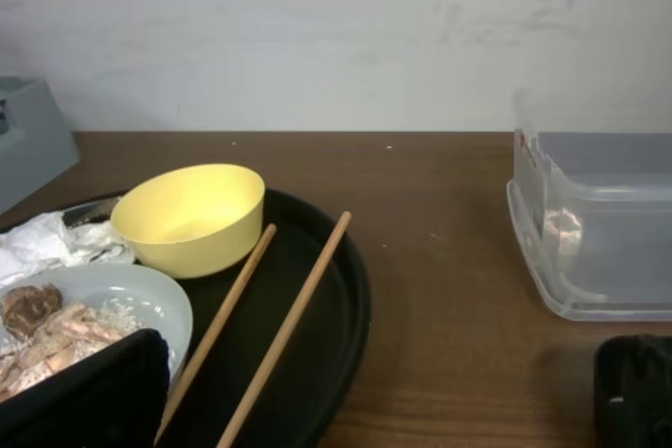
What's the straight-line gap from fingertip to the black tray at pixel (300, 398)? 215mm.
